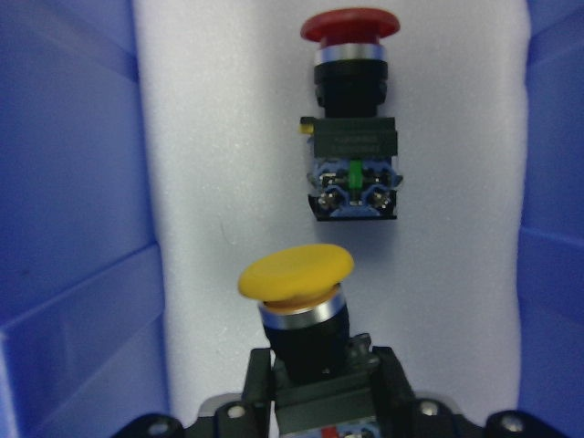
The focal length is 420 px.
3D distance between the spot at (x=328, y=88) and the spot at (x=111, y=139) - 89 millimeters.
depth to the spot at (x=111, y=139) - 169 millimeters.
the spot at (x=119, y=79)-to-spot at (x=371, y=318) depth gap - 30 millimeters.
depth of the spot at (x=331, y=67) - 163 millimeters.
the spot at (x=384, y=221) observed depth - 203 millimeters.
point-to-point distance the spot at (x=331, y=67)–the spot at (x=384, y=221) - 77 millimeters.
depth at the spot at (x=328, y=88) - 167 millimeters.
